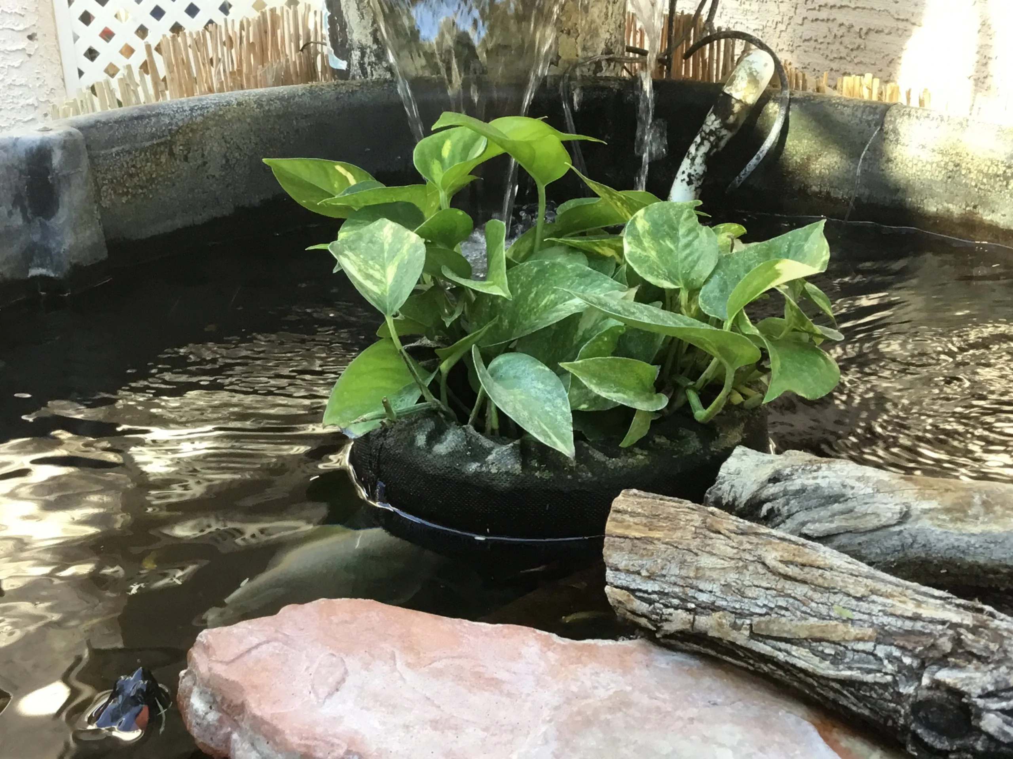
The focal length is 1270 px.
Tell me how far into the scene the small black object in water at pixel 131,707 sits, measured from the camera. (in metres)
0.730 m
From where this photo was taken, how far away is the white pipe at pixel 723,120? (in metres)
1.480 m
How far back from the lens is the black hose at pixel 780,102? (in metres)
1.467 m
